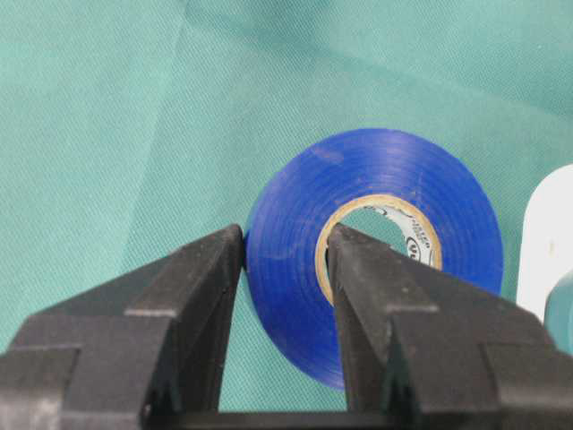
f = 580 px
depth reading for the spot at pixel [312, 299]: 157 millimeters
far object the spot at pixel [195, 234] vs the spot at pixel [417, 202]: The spot at pixel [195, 234]
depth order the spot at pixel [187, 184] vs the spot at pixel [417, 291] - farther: The spot at pixel [187, 184]
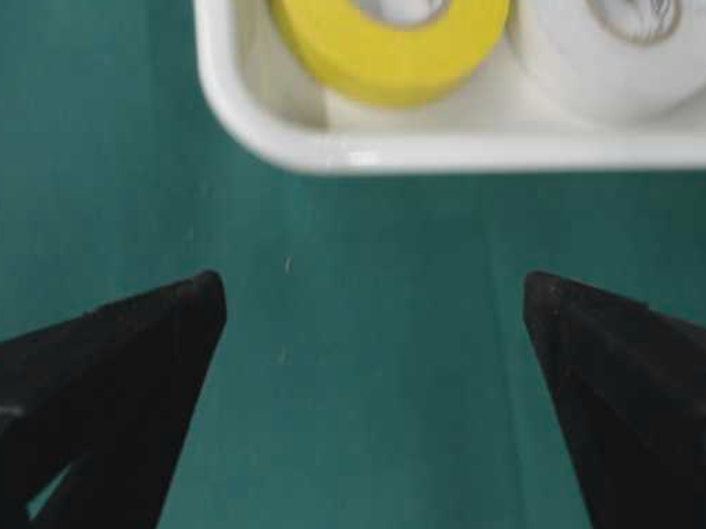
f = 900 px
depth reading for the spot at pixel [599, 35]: 294 millimeters
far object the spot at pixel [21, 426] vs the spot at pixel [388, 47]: The spot at pixel [388, 47]
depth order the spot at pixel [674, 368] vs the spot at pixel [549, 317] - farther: The spot at pixel [549, 317]
